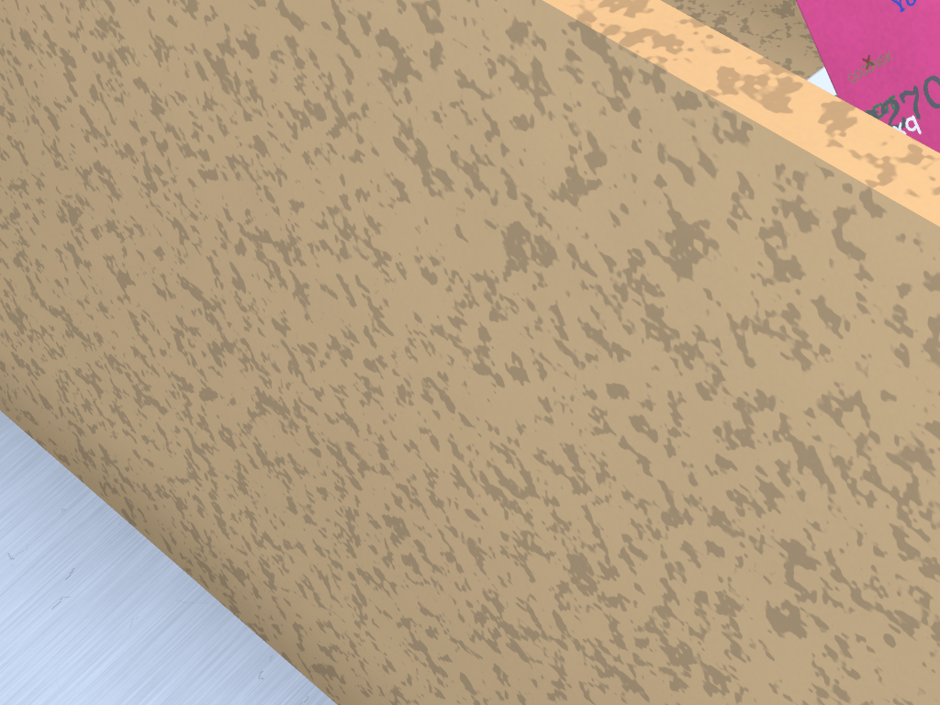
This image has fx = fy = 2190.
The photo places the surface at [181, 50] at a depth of 360 millimetres.
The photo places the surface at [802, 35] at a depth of 622 millimetres.
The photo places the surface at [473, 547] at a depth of 378 millimetres.
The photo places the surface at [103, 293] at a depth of 444 millimetres.
